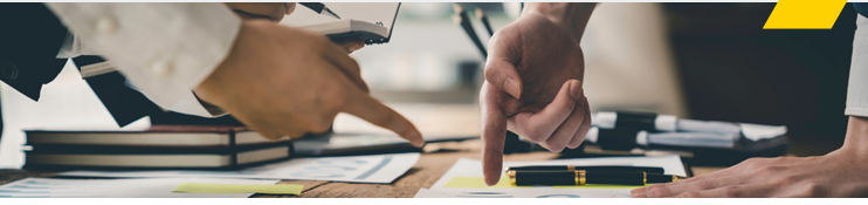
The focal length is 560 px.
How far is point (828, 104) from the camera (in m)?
0.671
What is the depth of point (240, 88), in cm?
26.6
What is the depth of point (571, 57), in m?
0.509
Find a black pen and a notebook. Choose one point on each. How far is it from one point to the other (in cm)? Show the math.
Black pen: at (586, 177), depth: about 40.7 cm
Notebook: at (153, 149), depth: about 49.3 cm
Gap across the image: about 35.6 cm
Depth gap = 49.3 - 40.7 = 8.6 cm
Total distance = sqrt(gap across the image^2 + depth gap^2) = sqrt(35.6^2 + 8.6^2) = 36.6 cm
